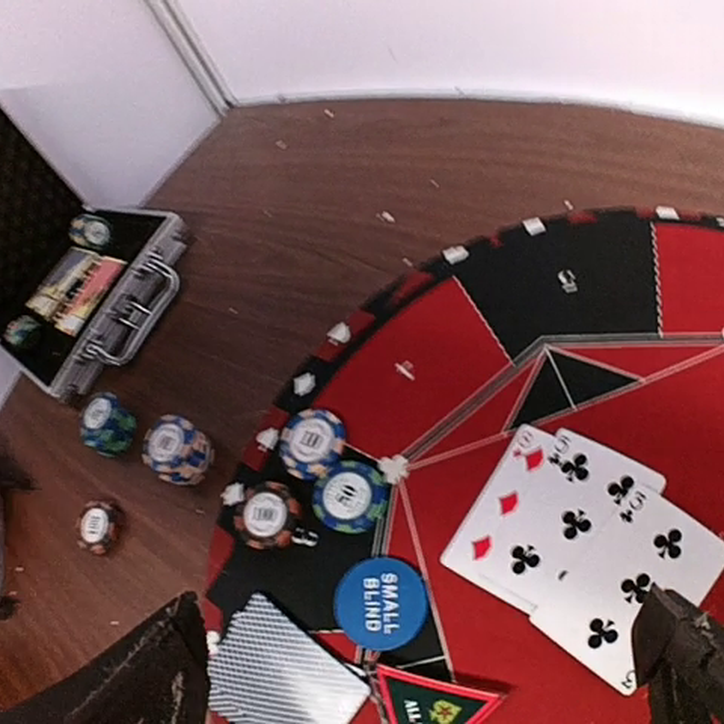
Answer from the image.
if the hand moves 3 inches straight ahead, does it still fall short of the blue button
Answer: yes
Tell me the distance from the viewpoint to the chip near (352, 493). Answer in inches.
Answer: approx. 10.5 inches
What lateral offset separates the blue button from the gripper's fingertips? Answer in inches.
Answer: 0.8 inches to the left
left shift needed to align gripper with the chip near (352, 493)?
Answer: yes
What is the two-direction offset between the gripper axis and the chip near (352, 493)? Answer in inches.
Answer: 1.5 inches to the left, 3.4 inches down
